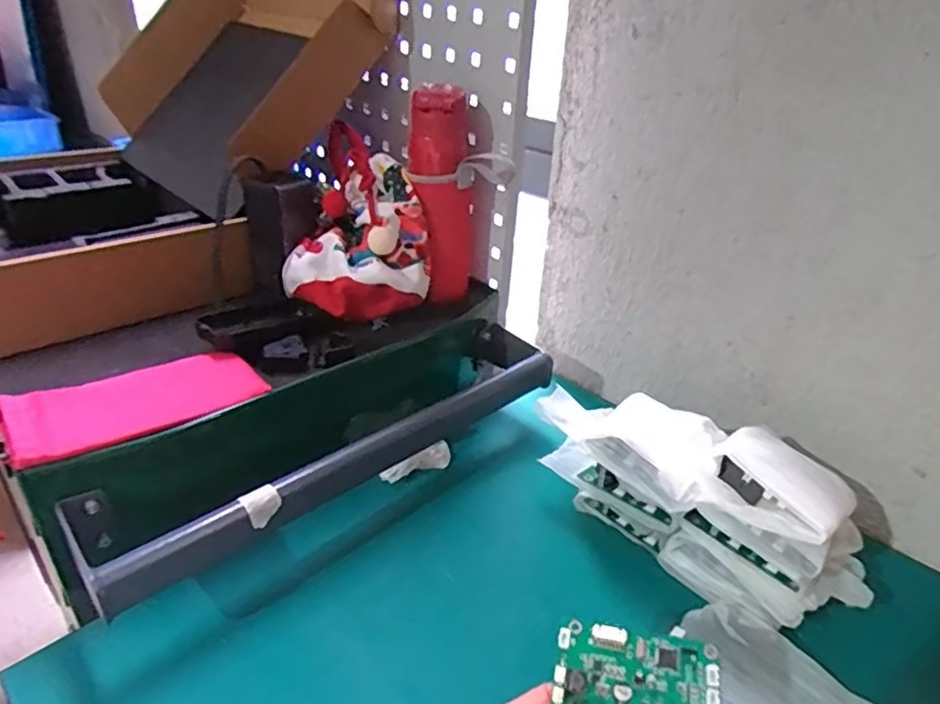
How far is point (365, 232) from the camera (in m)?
0.578
